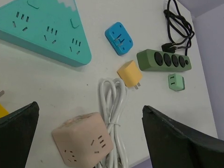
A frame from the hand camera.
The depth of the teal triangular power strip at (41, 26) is 25 centimetres.
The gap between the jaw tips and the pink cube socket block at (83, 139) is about 9 centimetres.
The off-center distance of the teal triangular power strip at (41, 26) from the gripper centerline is 7 centimetres to the left.
